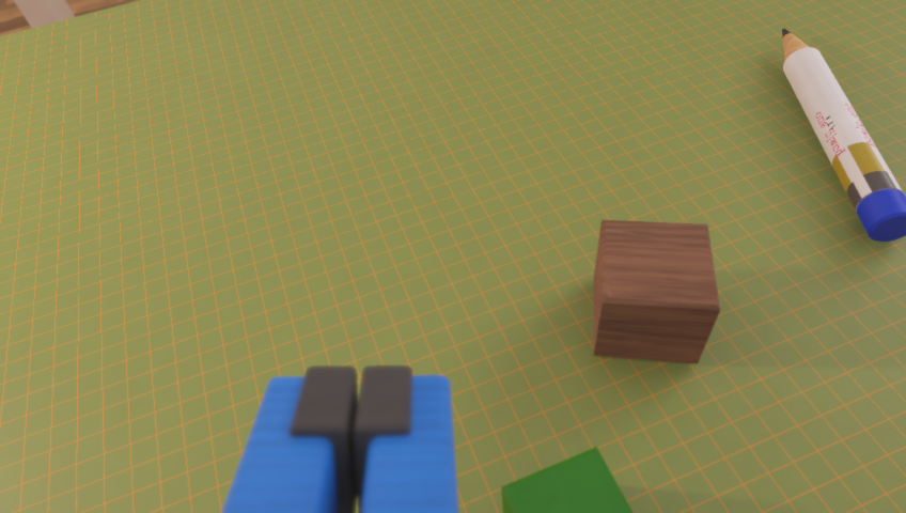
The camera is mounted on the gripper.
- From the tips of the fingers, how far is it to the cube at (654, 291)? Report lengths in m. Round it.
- Around 0.12 meters.
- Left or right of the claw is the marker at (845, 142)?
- Right.
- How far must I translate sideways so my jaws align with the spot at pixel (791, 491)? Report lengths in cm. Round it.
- 12 centimeters to the right.
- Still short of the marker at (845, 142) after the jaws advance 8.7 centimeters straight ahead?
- Yep.
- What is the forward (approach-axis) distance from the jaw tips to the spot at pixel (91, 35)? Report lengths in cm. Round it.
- Around 33 centimeters.
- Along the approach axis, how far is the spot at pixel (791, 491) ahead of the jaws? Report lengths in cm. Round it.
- Around 5 centimeters.
